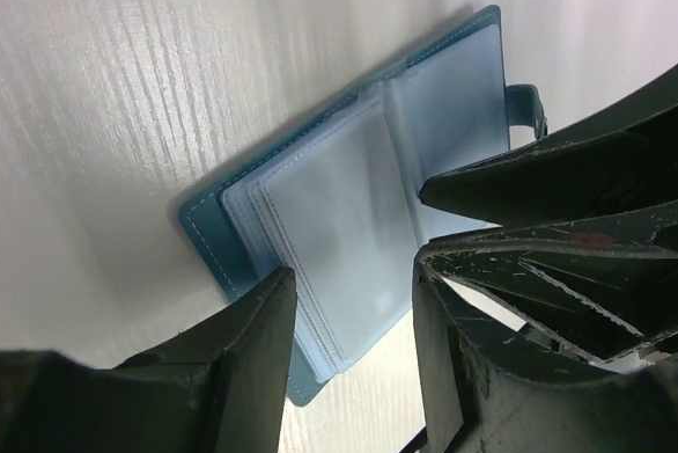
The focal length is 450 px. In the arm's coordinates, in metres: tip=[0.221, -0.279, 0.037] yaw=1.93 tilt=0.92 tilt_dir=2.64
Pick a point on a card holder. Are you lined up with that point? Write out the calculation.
Card holder: pixel (326, 205)
Going straight down, the gripper lands at: (322, 263)
Offset right in the picture ≈ 0.003 m
Offset up in the picture ≈ 0.021 m
Picture right, in the arm's axes = (cos(yaw), sin(yaw)) = (cos(1.93), sin(1.93)) = (-0.352, 0.936)
Picture up, in the arm's axes = (-sin(yaw), cos(yaw)) = (-0.936, -0.352)
Move = offset right × picture right + offset up × picture up = 0.003 × (-0.352, 0.936) + 0.021 × (-0.936, -0.352) = (-0.021, -0.005) m
New position = tip + move = (0.221, -0.279) + (-0.021, -0.005) = (0.200, -0.284) m
Distance to move = √((-0.021)² + (-0.005)²) = 0.022 m
Lined up (within 0.02 m)? 0.022 ≥ 0.02, so no
